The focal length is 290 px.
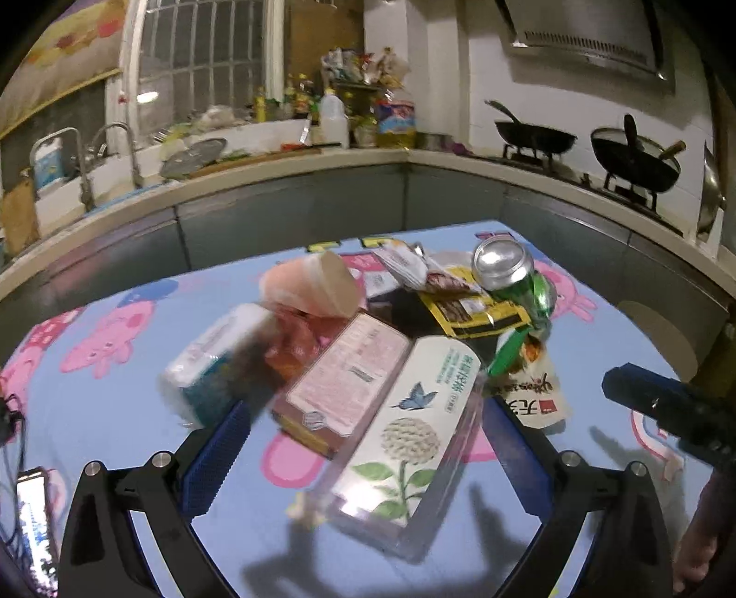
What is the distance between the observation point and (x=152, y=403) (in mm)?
197

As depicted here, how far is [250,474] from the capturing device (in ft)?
0.520

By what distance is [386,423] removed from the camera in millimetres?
129

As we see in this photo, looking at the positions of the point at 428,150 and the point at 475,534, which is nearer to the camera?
the point at 475,534

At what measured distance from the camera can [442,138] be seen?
111.0 centimetres

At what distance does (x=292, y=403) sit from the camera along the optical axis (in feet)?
0.523

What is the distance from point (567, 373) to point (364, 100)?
1376 millimetres

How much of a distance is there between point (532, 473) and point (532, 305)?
190mm

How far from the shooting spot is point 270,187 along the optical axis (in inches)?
27.00

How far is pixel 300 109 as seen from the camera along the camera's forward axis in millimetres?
1114

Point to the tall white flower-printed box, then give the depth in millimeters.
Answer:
(406,444), 119 millimeters

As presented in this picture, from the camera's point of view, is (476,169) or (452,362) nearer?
(452,362)

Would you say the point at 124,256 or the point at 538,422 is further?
the point at 124,256

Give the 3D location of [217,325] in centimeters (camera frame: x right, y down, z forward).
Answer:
(-10.7, 1.7, 18.2)

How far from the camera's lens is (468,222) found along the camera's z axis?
83.3 centimetres

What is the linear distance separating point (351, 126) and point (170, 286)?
3.459ft

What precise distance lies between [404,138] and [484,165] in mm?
498

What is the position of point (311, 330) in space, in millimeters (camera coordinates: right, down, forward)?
(-46, 26, 228)
